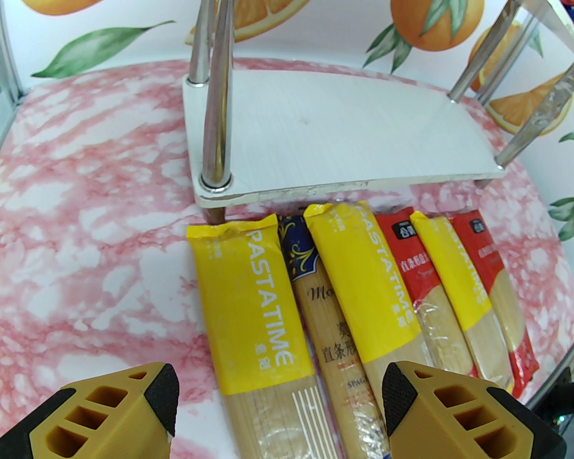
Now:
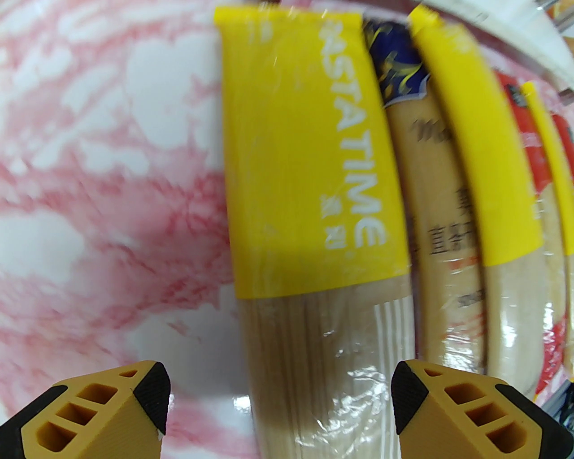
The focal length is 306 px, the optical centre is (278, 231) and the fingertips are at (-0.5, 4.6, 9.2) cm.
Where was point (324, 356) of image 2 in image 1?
[267, 419]
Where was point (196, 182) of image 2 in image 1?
[193, 340]
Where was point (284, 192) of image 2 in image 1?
[236, 345]
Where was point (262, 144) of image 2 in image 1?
[223, 321]
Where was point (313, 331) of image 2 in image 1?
[259, 407]
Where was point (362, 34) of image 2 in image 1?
[277, 230]
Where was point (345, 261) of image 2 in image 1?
[271, 374]
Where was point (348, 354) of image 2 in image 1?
[280, 418]
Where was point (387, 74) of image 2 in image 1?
[293, 259]
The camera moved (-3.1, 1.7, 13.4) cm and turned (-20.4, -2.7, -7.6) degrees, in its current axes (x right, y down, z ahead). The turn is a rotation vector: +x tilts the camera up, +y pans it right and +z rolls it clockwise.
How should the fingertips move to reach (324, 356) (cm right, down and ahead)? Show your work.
Same point in image 1: (267, 419)
Lens distortion: too large to triangulate
Depth by eye ≈ 11.6 cm
Right of the camera ≈ 1.9 cm
Down from the camera ≈ 5.1 cm
From the fingertips = (right, down, depth) - fingertips = (1.9, 5.1, 11.6) - (-0.5, 4.6, 9.2) = (2.4, 0.5, 2.4) cm
If I closed now, would that point be between the fingertips? no
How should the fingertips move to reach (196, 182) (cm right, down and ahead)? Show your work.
Same point in image 1: (193, 340)
Lens distortion: too large to triangulate
Depth by eye ≈ 13.9 cm
Right of the camera ≈ -3.9 cm
Down from the camera ≈ -2.3 cm
From the fingertips = (right, down, depth) - fingertips = (-3.9, -2.3, 13.9) - (-0.5, 4.6, 9.2) = (-3.4, -6.9, 4.7) cm
If I closed now, would that point be between the fingertips? no
